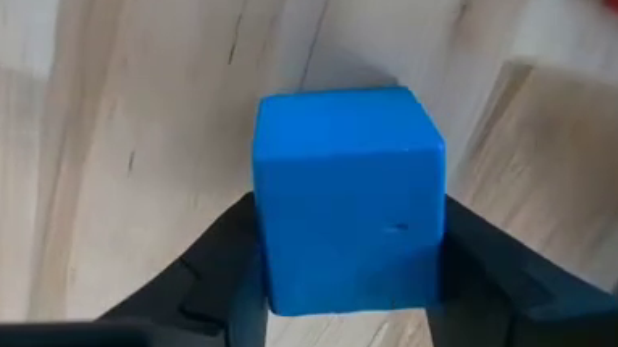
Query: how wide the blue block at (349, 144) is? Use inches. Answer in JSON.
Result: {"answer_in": 1.1}
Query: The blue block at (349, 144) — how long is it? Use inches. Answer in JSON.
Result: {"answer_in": 1.6}
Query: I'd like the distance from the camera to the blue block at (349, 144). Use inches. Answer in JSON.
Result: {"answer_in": 3.2}
